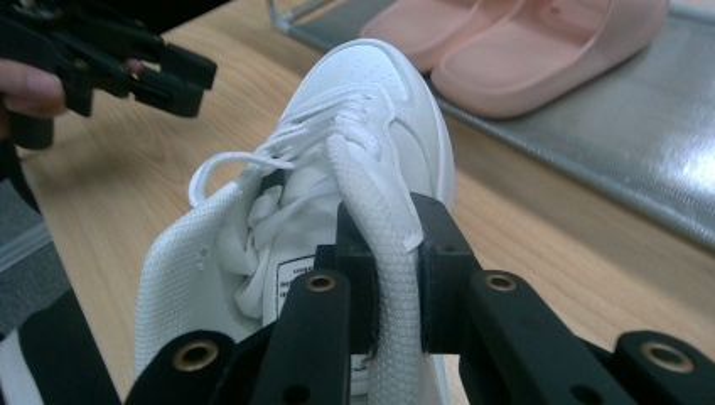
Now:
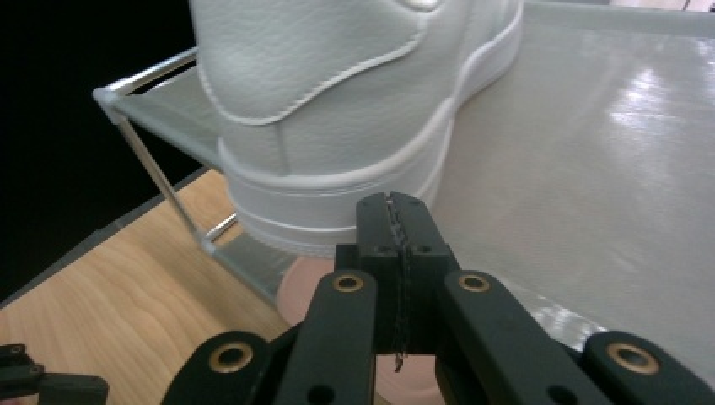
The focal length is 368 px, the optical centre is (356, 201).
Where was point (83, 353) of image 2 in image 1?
hidden
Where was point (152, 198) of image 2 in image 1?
hidden
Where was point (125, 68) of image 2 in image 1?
out of view
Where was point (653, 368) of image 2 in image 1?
on the gripper
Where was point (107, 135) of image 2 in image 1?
out of view
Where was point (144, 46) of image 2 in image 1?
out of view
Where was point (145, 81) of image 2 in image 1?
out of view
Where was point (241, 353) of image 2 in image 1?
on the gripper
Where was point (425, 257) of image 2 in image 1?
on the gripper
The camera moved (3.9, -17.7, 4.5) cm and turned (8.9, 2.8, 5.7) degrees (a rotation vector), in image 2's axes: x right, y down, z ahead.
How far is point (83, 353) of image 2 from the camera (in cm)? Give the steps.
In image 1: hidden, so can't triangulate
Depth: about 34.1 cm
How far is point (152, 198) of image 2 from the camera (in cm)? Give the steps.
In image 1: hidden, so can't triangulate
Depth: about 129.2 cm
